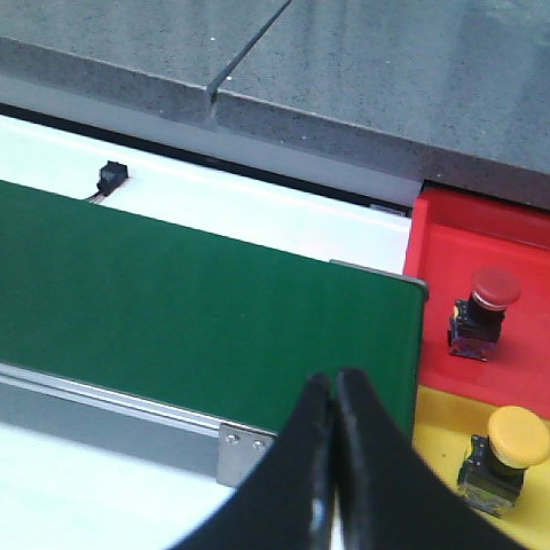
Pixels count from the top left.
**Question:** If we cropped this photo down to only its right half, would the yellow button seen at (519, 434) still be in it?
Options: no | yes
**Answer:** yes

**Question:** If the robot grabbed at the view's centre and missed the yellow button seen at (519, 434), on which side of the yellow button seen at (519, 434) did that attempt land, left or right?
Options: left | right
**Answer:** left

